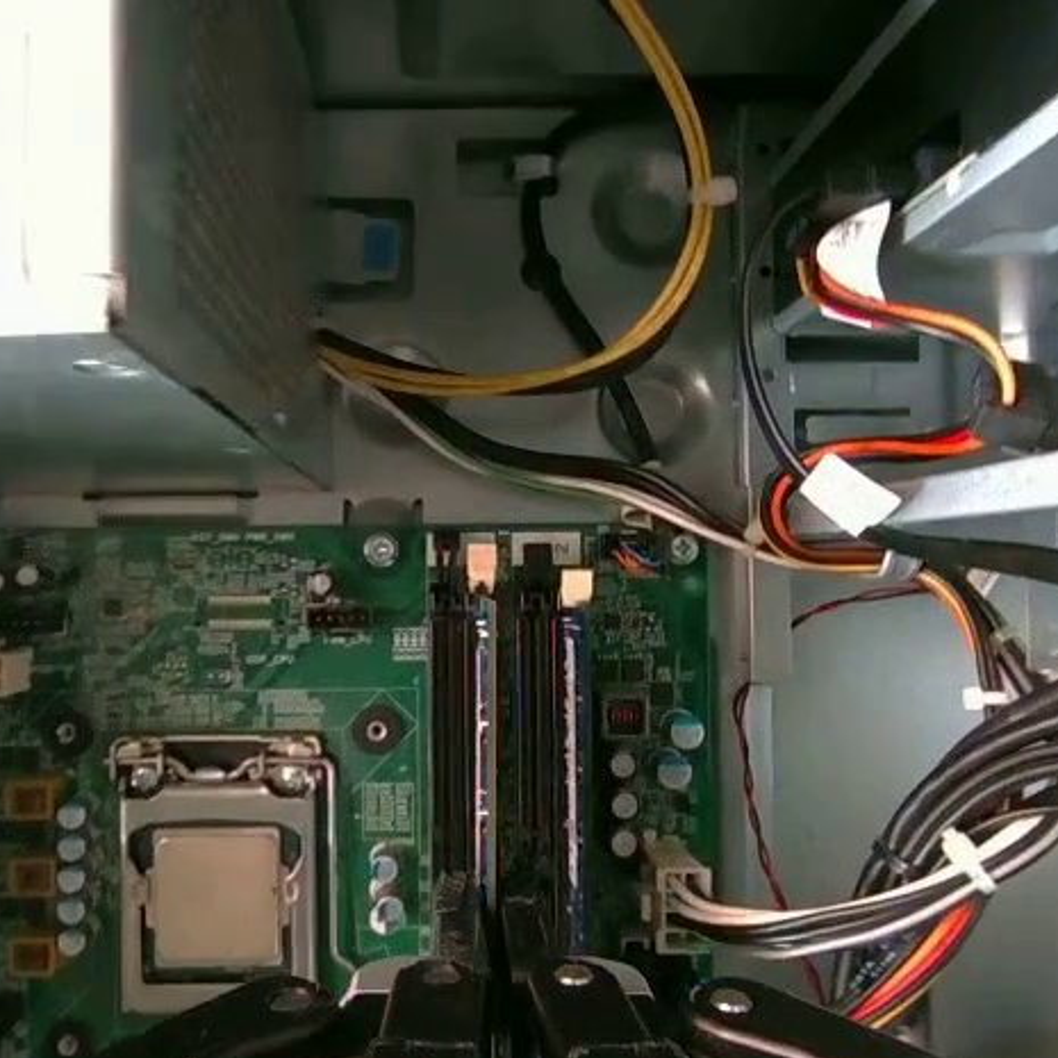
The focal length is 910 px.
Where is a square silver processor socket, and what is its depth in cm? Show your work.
Position in the image: (217, 877)
Edges: (212, 829), (218, 968)
Size in pixels = √((218 - 212)² + (968 - 829)²) = 139 px
Physical size ≈ 3.3 cm
Distance = focal length × physical size / size in pixels = 910 × 3.3 / 139 = 21.6 cm
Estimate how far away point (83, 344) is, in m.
0.08
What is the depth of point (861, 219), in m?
0.16
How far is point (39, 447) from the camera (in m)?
0.15
